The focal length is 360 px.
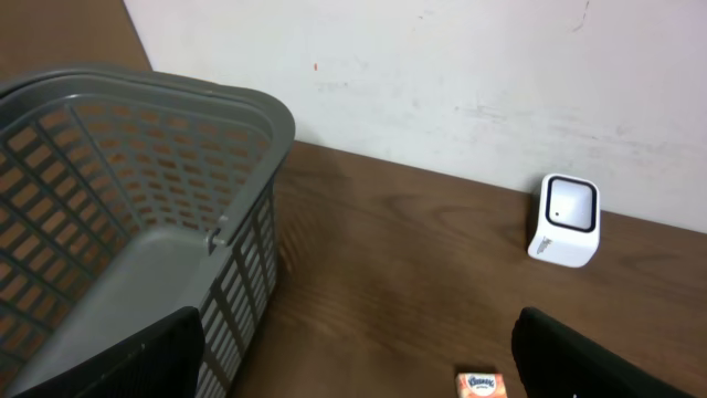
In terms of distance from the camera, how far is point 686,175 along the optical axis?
545 mm

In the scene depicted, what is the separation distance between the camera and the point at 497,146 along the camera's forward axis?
0.609 m

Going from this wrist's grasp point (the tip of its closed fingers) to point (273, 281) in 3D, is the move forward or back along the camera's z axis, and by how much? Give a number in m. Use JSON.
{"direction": "forward", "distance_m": 0.375}

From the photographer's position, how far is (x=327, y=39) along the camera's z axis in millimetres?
556

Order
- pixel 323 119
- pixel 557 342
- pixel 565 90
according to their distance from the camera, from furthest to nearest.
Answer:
pixel 323 119 → pixel 565 90 → pixel 557 342

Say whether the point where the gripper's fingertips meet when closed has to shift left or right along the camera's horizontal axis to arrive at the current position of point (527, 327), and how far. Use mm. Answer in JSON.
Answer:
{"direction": "right", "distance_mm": 43}

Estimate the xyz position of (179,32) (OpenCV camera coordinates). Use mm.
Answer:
(-311, -295, 628)

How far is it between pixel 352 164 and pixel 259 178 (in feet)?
1.369

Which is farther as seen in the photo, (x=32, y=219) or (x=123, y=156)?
(x=123, y=156)

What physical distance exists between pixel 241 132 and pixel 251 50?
1.006 feet

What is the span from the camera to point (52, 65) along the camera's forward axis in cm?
36.6

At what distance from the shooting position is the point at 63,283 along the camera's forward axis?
442mm

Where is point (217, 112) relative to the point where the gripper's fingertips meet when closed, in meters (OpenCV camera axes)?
(-0.140, -0.123, 0.270)

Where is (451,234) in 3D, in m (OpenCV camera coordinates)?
(0.158, 0.058, 0.592)

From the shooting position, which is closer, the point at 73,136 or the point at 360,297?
the point at 73,136

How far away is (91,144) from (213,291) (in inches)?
12.51

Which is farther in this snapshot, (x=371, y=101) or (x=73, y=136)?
(x=371, y=101)

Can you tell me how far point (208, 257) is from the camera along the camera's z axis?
24.8 centimetres

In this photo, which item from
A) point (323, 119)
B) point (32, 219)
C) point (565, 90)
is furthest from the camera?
point (323, 119)

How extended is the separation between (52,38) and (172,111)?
13.71 inches

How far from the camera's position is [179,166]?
0.449m

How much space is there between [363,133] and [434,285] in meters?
0.308

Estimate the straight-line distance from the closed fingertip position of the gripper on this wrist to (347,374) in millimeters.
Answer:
398

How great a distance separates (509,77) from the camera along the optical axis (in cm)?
51.5

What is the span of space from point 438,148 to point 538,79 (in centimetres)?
19.9

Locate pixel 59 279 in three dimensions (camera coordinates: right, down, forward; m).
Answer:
(-0.360, 0.096, 0.431)

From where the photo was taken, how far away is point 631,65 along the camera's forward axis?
0.457 metres
